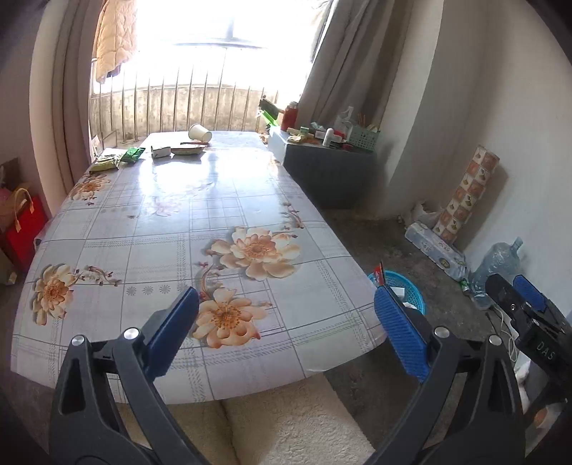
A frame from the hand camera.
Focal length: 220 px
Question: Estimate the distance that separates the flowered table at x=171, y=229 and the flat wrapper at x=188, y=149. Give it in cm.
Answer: 33.4 centimetres.

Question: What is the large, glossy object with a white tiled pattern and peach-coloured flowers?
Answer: A table

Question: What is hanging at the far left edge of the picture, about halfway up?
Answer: It is a red bag.

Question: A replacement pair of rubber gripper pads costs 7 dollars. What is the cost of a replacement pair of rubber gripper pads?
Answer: 7 dollars

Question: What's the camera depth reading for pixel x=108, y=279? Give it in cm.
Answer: 22.3 centimetres.

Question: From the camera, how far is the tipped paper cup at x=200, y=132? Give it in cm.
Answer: 75.9 centimetres.

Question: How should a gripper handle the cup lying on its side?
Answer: It should grip the cup gently so that its sides are not crushed.

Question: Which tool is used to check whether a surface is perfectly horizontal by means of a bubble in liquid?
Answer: A spirit level

